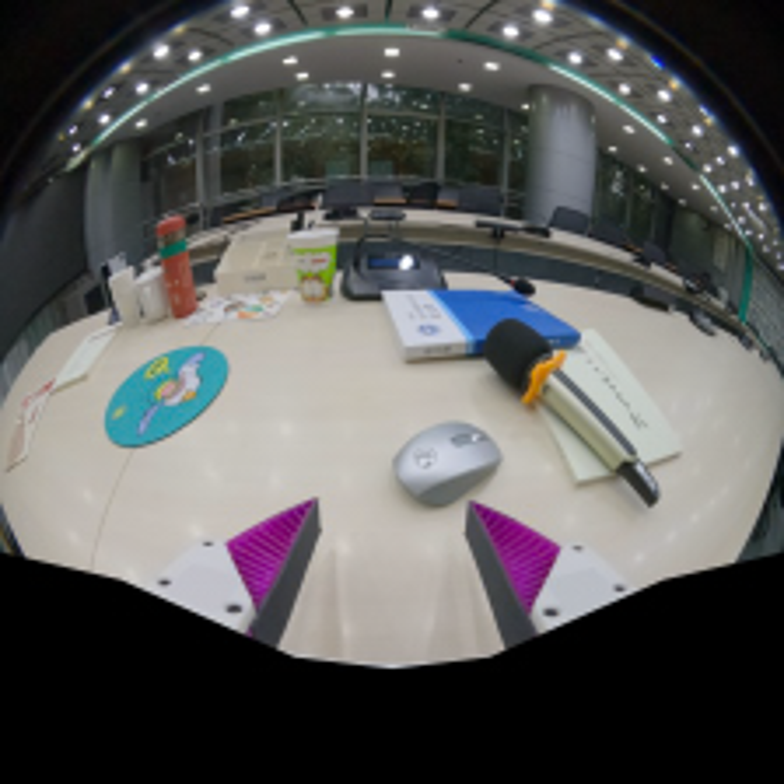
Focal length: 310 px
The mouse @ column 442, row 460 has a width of 0.058 m.
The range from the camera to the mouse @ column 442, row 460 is 0.234 m.
